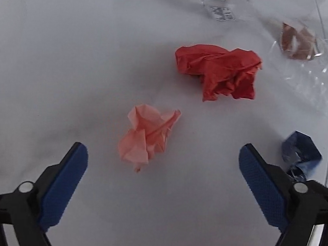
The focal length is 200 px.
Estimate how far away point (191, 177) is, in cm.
15.4
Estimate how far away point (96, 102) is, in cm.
17.0
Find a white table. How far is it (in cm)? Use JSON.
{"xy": [53, 45], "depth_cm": 18.8}
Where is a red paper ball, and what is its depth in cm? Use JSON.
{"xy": [219, 71], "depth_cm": 14.6}
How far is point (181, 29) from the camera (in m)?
0.21
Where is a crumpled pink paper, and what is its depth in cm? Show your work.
Location: (148, 138)
Opposite edges: (132, 163), (156, 109)
Size in pixels = √((156 - 132)² + (163 - 109)²) = 59 px
True size ≈ 4.4 cm
Distance = focal length × true size / size in pixels = 200 × 4.4 / 59 = 14.9 cm
